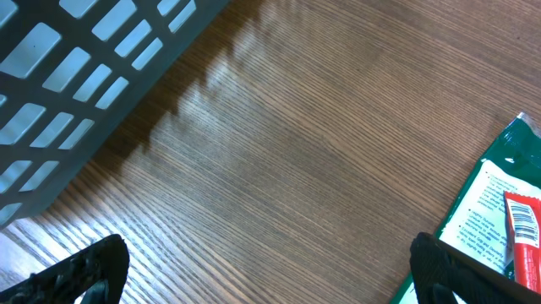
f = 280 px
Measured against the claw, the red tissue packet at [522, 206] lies right.
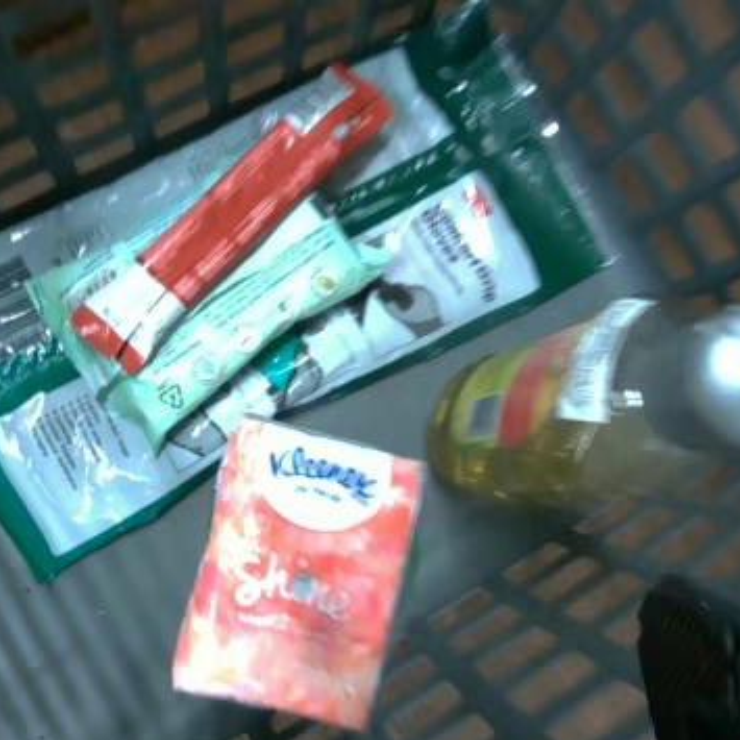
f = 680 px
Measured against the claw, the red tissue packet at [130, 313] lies left.
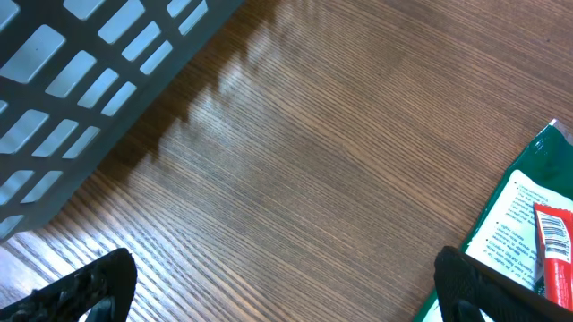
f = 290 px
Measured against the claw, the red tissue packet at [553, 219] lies right.
